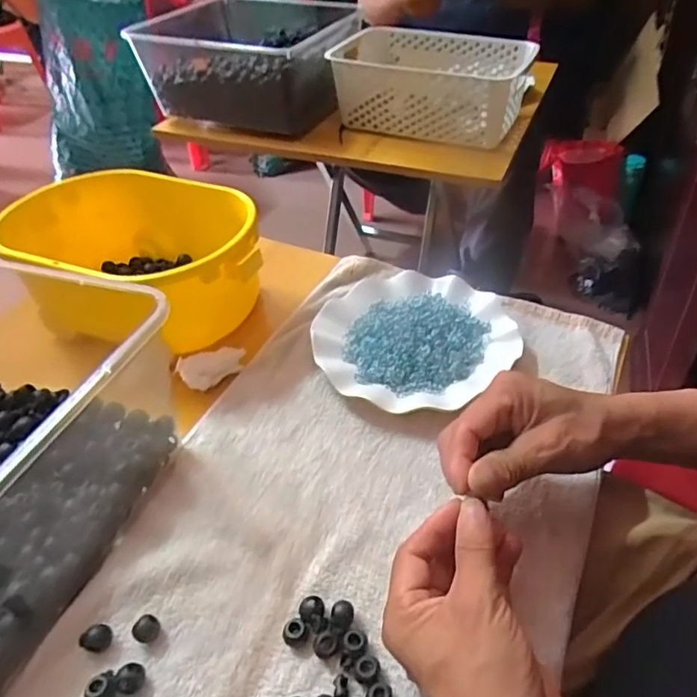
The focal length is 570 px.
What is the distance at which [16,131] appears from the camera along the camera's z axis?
7.762 ft

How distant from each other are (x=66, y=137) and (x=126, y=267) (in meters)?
1.16

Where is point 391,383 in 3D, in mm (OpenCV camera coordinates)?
(39, 30, 487)

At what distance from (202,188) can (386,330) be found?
0.24 metres

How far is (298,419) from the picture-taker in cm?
48.8

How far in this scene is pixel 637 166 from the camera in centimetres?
148.3

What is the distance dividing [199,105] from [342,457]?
72.8 cm

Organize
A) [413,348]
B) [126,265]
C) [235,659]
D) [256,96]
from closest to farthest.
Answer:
1. [235,659]
2. [413,348]
3. [126,265]
4. [256,96]

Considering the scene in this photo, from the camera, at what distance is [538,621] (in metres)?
0.34

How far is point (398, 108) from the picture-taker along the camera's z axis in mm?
889

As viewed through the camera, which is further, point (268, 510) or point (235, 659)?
point (268, 510)

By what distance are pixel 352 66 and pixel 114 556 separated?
747mm

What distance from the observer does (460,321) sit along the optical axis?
530 millimetres

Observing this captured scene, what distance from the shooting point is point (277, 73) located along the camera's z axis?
2.792 feet

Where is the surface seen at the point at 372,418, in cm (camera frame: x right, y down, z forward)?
(2.1, 5.7, 46.5)

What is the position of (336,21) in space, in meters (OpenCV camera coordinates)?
(-0.017, -0.603, 1.052)

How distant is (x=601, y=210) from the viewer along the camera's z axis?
4.743 feet

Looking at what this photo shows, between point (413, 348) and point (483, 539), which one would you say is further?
point (413, 348)

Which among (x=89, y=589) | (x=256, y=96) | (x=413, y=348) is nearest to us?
(x=89, y=589)

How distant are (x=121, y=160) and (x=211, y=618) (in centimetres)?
148.6

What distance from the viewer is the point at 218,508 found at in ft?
1.41

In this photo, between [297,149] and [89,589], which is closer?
[89,589]

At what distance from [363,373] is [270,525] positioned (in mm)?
147
